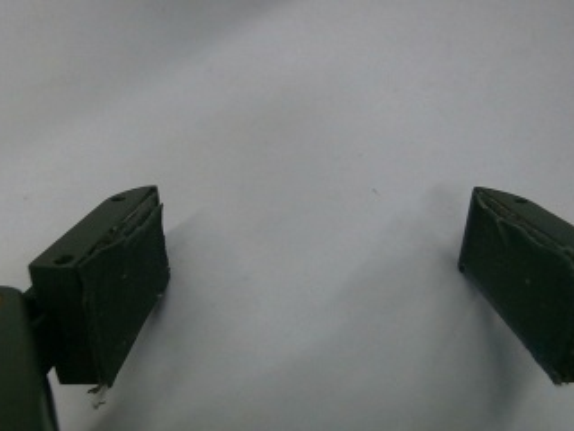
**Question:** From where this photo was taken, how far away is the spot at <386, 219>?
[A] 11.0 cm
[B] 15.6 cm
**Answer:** [A]

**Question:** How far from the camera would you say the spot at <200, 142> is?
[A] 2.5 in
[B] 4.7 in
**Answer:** [B]

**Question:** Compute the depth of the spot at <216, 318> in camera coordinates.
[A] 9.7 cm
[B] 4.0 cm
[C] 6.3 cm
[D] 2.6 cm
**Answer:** [A]

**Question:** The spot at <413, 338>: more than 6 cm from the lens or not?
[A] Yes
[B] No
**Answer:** [A]

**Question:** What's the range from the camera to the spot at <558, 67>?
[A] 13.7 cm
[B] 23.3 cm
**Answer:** [A]

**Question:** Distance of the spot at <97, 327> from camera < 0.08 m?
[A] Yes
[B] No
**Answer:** [A]

